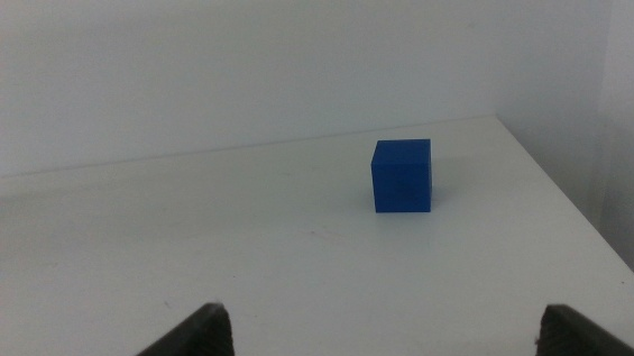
Q: Compute the distance between the fingertips and the blue cube at (401,176).
A: 32.0 centimetres.
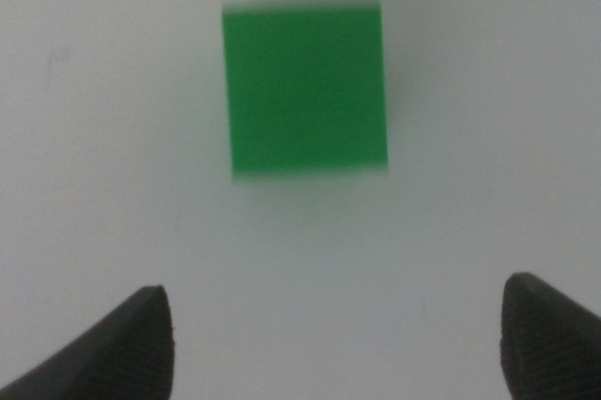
Q: Compute the distance between the fingertips and the green cube at (305,89).
A: 7.5 centimetres.
